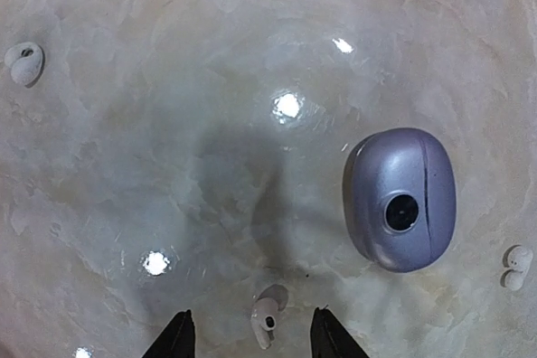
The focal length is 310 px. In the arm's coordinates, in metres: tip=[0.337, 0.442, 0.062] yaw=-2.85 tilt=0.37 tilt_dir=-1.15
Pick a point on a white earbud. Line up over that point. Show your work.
White earbud: pixel (25, 57)
Going straight down, the gripper lands at: (257, 269)
Error right in the picture ≈ -0.125 m
Error up in the picture ≈ 0.114 m
Picture right, in the arm's axes = (cos(yaw), sin(yaw)) = (cos(-2.85), sin(-2.85)) = (-0.958, -0.287)
Picture up, in the arm's axes = (-sin(yaw), cos(yaw)) = (0.287, -0.958)
Move = error right * picture right + error up * picture up = -0.125 * (-0.958, -0.287) + 0.114 * (0.287, -0.958) = (0.152, -0.073) m
New position = tip + move = (0.337, 0.442) + (0.152, -0.073) = (0.489, 0.369) m
Distance to move = sqrt(0.152^2 + (-0.073)^2) = 0.169 m
Lined up before the move (within 0.02 m)? 0.169 >= 0.02, so no
